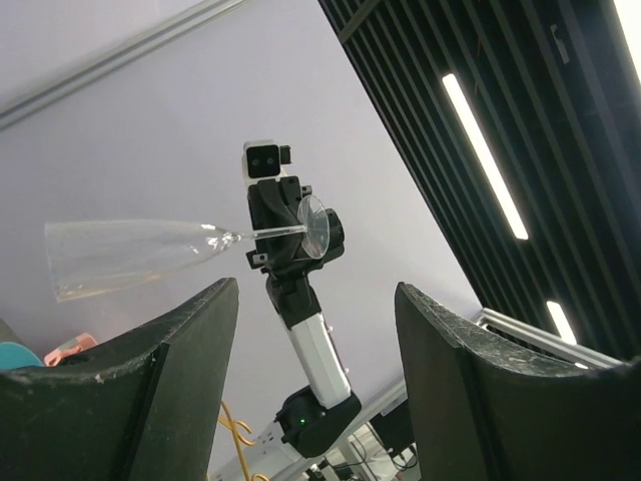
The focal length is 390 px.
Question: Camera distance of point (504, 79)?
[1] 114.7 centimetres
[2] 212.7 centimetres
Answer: 2

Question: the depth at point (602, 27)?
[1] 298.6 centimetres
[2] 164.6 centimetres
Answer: 2

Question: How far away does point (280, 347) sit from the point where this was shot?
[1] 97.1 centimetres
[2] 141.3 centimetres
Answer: 1

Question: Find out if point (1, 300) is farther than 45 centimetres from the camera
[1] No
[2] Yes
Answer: 2

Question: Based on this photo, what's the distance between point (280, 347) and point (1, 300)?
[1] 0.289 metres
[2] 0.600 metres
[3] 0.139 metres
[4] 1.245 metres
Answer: 2

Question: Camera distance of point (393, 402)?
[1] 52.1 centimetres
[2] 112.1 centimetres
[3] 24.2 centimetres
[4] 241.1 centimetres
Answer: 2

